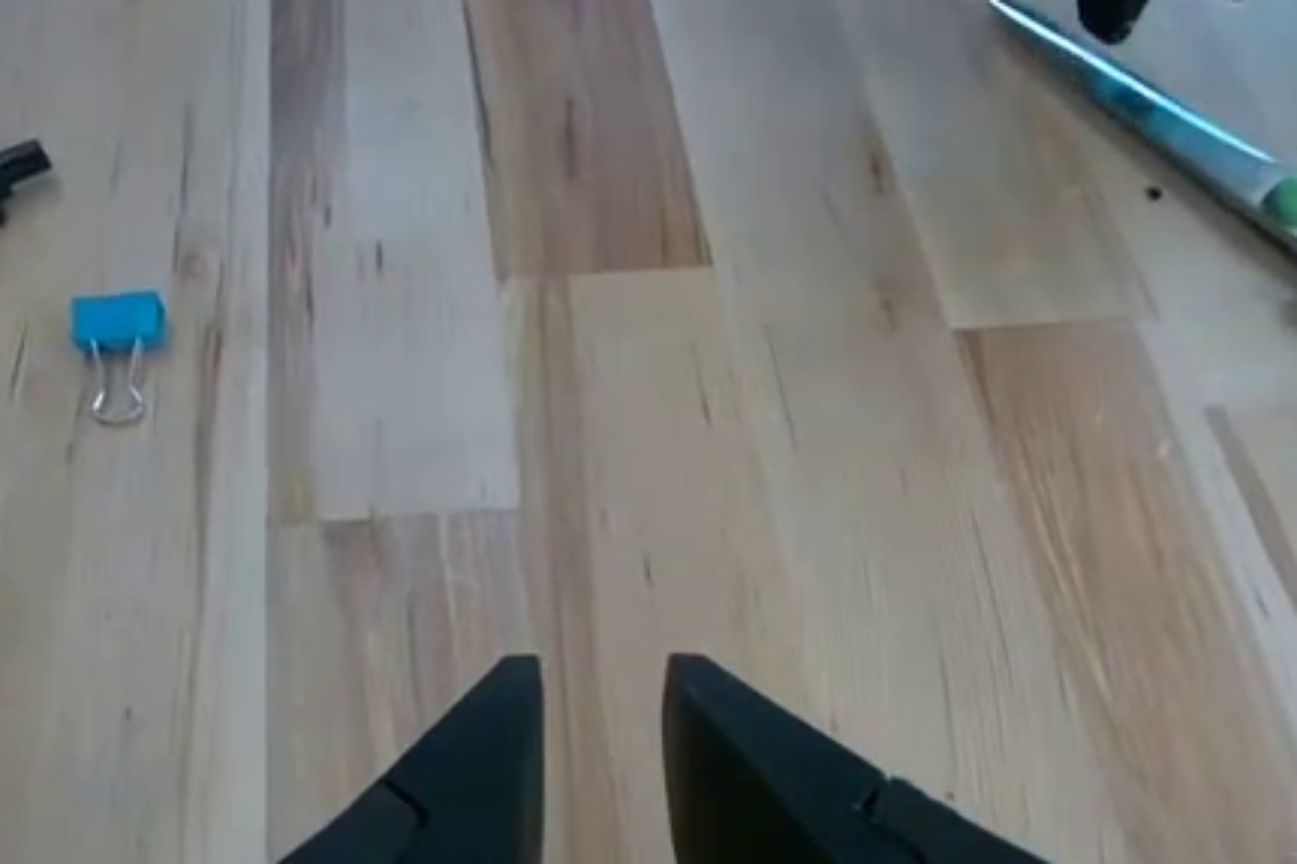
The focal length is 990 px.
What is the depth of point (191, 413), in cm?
17.8
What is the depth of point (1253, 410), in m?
0.187
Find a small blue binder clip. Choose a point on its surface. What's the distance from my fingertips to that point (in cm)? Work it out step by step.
Where the fingertips would meet: pixel (619, 698), depth: about 10.9 cm
Small blue binder clip: pixel (121, 317), depth: about 18.0 cm
Forward = object depth - fingertip depth = 18.0 - 10.9 = 7.1 cm
Right of the fingertips: about -8.5 cm
Down from the fingertips: about -5.8 cm
Straight-line distance = sqrt(forward^2 + right^2 + down^2) = sqrt(7.1^2 + (-8.5)^2 + (-5.8)^2) = 12.5 cm
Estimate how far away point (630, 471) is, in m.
0.176
